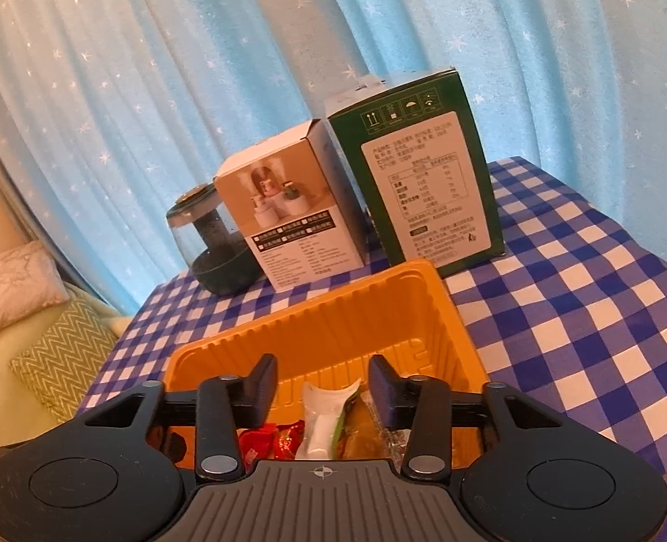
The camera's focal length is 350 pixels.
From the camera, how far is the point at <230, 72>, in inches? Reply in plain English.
Looks like 24.5 inches.
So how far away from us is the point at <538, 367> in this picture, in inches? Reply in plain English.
Around 9.5 inches.
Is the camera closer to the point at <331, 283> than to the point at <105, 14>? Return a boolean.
true
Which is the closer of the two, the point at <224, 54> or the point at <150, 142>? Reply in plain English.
The point at <224, 54>, it seems.
